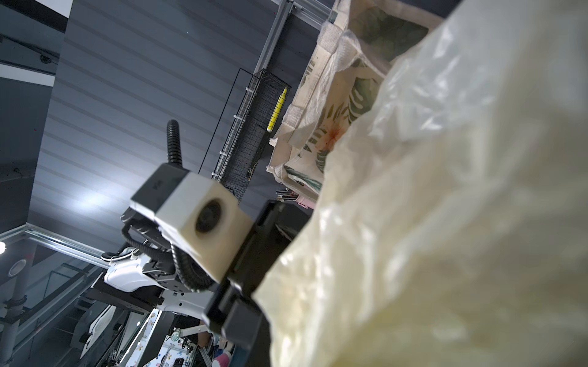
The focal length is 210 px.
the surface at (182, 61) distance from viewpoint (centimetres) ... 65.2
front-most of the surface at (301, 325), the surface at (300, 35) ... surface at (301, 325)
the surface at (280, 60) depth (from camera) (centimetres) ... 67.2
